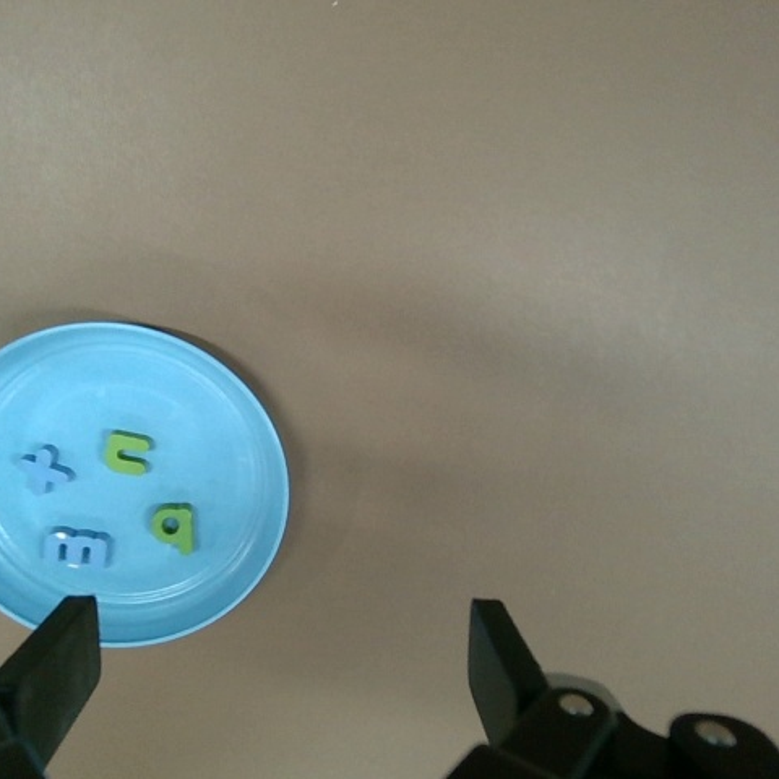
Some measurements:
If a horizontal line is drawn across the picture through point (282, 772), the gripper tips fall above it.
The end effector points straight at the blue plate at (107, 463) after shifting 0.114 metres left and 0.006 metres up.
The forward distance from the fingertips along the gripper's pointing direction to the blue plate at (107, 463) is 0.199 metres.
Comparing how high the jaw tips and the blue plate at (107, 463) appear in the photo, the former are lower.
